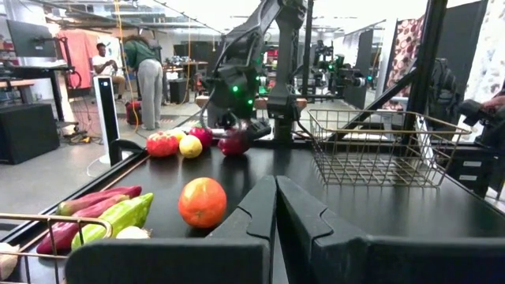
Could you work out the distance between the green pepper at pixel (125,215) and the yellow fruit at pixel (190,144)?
approx 32.0 cm
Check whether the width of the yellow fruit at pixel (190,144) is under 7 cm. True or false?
true
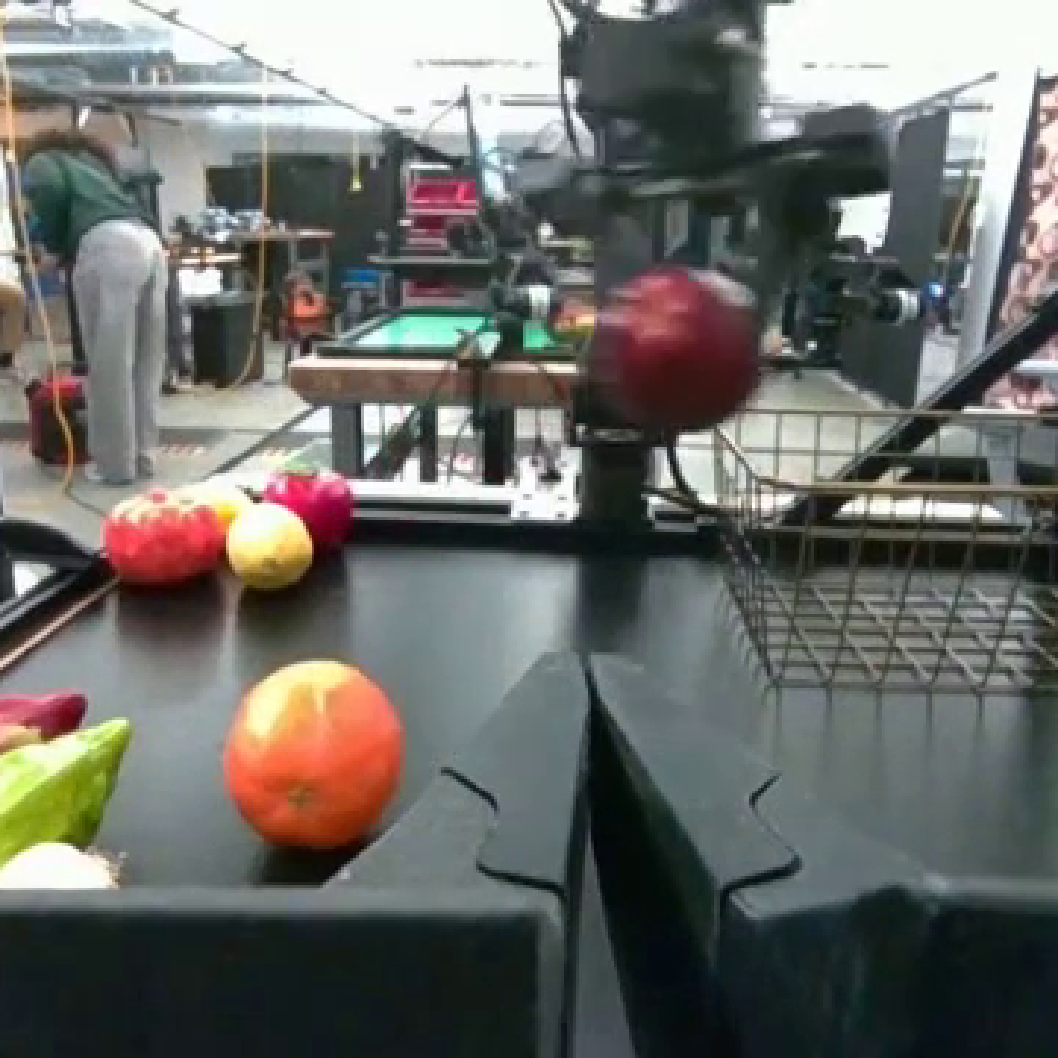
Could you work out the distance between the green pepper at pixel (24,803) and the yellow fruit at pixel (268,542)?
approx 31.8 cm
